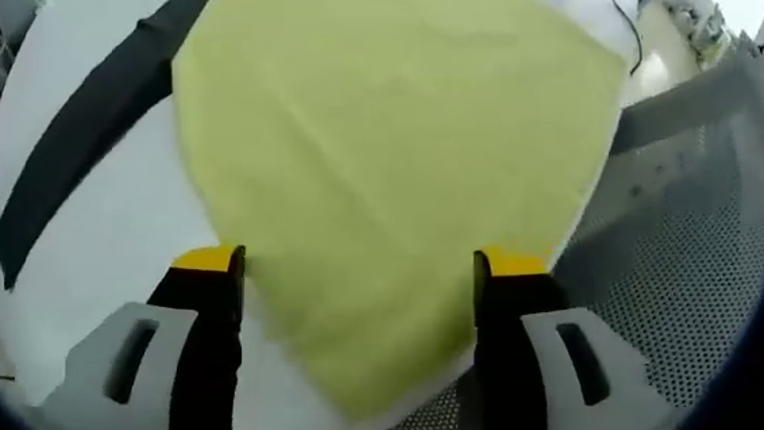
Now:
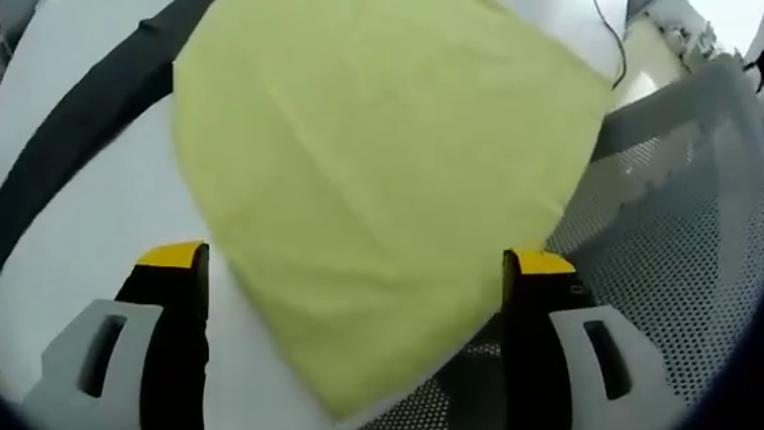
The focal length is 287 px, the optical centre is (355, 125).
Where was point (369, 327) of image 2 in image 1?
[381, 328]
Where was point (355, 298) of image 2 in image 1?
[367, 298]
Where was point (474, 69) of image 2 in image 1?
[485, 54]
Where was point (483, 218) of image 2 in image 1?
[498, 211]
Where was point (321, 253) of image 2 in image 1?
[332, 252]
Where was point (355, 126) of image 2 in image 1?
[364, 118]
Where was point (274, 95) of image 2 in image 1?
[279, 88]
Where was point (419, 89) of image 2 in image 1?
[429, 77]
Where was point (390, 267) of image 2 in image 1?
[403, 265]
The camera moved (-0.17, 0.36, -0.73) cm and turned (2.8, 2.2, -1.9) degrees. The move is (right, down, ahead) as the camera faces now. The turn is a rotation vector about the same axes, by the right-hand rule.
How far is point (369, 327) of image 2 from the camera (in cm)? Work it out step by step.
In image 1: (381, 328)
Lens distortion: too large to triangulate
Depth ≈ 11.5 cm
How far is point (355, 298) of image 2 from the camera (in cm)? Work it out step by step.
In image 1: (367, 298)
Lens distortion: too large to triangulate
Depth ≈ 12.3 cm
